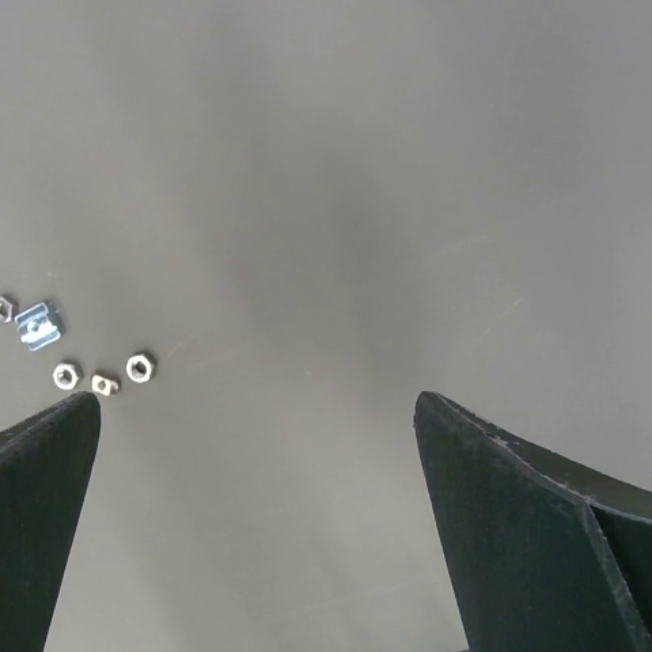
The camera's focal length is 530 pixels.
When the gripper slides sideways to push the small nut at (x=68, y=374), which side of the gripper trails, left or right, from the camera's view? Answer: right
When adding a border on one side to centre the small nut at (x=68, y=374), which side is left without a border, left or right? Answer: right
